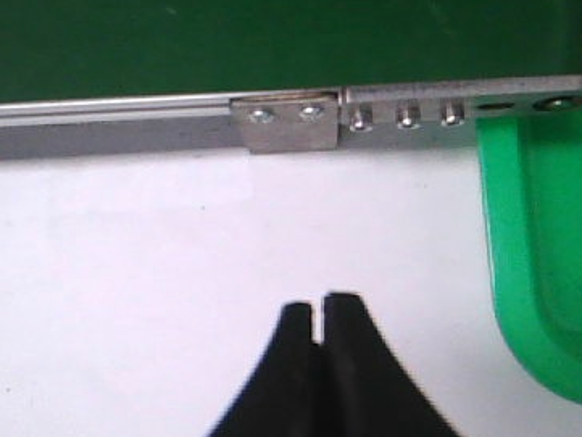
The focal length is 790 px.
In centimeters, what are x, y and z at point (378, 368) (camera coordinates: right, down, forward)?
(1.0, 1.7, 9.3)

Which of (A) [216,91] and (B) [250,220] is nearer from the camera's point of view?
(A) [216,91]

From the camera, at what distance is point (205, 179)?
0.30m

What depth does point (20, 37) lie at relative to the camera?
241 millimetres

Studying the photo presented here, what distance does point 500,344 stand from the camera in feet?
0.95

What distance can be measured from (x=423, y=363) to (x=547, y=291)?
0.172 feet

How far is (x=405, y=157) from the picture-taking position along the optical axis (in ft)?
0.99

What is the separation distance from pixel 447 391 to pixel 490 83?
0.12 meters

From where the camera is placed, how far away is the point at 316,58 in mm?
237

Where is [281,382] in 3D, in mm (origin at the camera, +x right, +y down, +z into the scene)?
(-1, 18, 90)

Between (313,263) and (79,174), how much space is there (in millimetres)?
95

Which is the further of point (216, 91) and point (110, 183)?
point (110, 183)

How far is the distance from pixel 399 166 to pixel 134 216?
0.10m

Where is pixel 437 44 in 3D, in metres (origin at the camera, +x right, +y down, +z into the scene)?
(0.044, -0.053, 0.236)

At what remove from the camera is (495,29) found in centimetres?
23.6

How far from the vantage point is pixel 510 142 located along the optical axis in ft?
0.88

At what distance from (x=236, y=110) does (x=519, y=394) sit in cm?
14.4

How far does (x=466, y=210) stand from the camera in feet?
0.98

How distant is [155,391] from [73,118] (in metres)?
0.10

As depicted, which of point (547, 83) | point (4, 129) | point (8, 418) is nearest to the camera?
point (547, 83)

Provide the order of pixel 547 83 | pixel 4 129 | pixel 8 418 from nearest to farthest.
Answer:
pixel 547 83
pixel 4 129
pixel 8 418

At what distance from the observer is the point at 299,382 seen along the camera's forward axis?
90 millimetres
